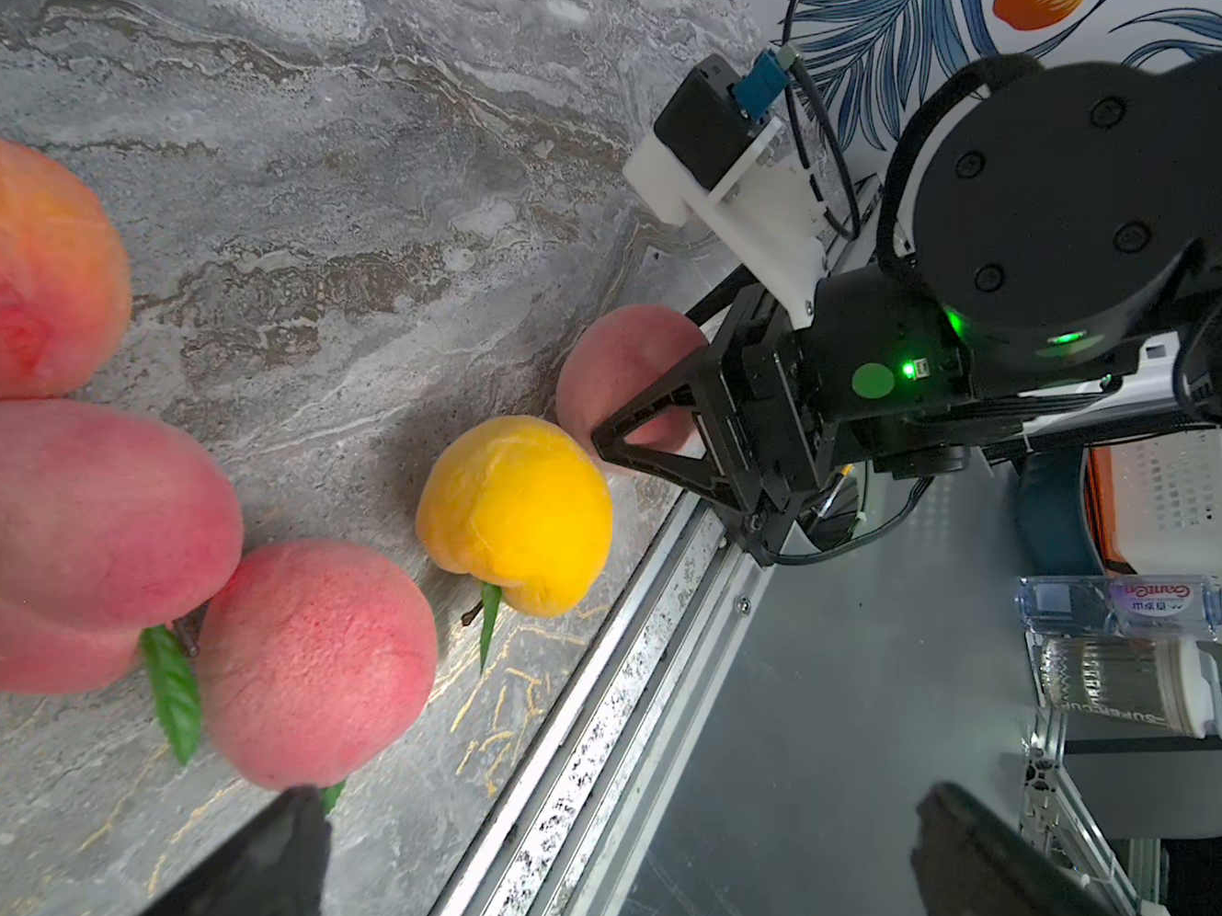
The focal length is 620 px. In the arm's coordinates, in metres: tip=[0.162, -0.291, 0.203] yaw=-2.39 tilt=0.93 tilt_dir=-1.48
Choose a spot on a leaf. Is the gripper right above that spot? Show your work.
Leaf: at (166, 660)
Going straight down, the gripper lands at: (372, 721)
Error right in the picture ~ -0.052 m
Error up in the picture ~ 0.019 m
Picture right, in the arm's axes = (cos(yaw), sin(yaw)) = (cos(-2.39), sin(-2.39)) = (-0.731, -0.683)
Picture up, in the arm's axes = (-sin(yaw), cos(yaw)) = (0.683, -0.731)
Move = error right * picture right + error up * picture up = -0.052 * (-0.731, -0.683) + 0.019 * (0.683, -0.731) = (0.051, 0.022) m
Goal = tip + move = (0.162, -0.291) + (0.051, 0.022) = (0.213, -0.269) m
Length of the move = sqrt(0.051**2 + 0.022**2) = 0.056 m
Lined up (within 0.02 m)? 0.056 >= 0.02, so no
